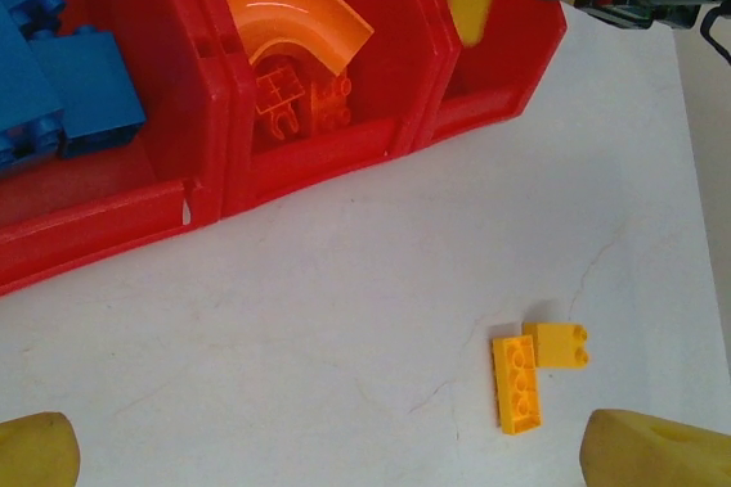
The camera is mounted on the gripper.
### Suppose the image is rotated 180 degrees. Which of the orange arch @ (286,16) or the orange lego @ (515,365) would end up nearer the bottom edge?
The orange arch.

### Starting above the orange arch, does the gripper need to move left in the image to reach the orange lego @ (515,365)?
No.

### A person stands opposite the camera, facing it. Is 'reach left from the orange arch' the right advice for getting the orange lego @ (515,365)?
Yes.

### If you crop this photo from the bottom edge upward, is the orange arch the last of the two to be cut away, compared with the orange lego @ (515,365)?
Yes.

### If the lens is focused on the orange lego @ (515,365), should I tell the photographer to turn the focus nearer or farther to sharpen the orange arch?
Nearer.

### With equal real widths, which would appear wider in the image: the orange arch or the orange lego @ (515,365)?
The orange arch.

